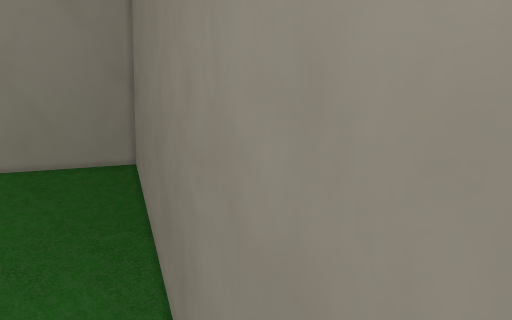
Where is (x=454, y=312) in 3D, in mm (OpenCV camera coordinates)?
(150, 115, 354)

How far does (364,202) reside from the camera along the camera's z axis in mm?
463

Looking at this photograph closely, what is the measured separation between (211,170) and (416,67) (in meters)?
0.73

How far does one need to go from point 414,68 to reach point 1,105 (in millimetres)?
2649

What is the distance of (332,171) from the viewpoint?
0.52 meters

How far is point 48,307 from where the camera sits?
1825 millimetres

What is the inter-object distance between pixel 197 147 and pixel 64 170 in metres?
1.90

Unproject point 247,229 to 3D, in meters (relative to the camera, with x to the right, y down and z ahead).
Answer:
(-0.015, 0.123, 0.833)

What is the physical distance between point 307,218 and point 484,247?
28.5 centimetres

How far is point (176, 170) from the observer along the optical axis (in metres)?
1.51

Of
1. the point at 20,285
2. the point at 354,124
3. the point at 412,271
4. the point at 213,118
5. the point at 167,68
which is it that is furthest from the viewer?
the point at 20,285

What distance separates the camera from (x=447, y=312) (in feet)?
1.19

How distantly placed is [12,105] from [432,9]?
104.54 inches

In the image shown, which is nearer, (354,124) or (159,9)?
(354,124)

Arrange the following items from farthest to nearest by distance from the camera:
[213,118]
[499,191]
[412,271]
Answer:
1. [213,118]
2. [412,271]
3. [499,191]

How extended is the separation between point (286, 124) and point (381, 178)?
225mm

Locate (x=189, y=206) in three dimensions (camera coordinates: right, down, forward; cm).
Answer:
(-19.0, 13.3, 134.2)

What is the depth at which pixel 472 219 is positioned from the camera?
0.33m

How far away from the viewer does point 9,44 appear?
2.43 metres

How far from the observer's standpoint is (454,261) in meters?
0.35

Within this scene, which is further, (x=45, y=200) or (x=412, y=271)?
(x=45, y=200)

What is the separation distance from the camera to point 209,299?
1.17m

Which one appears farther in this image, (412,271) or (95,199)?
(95,199)
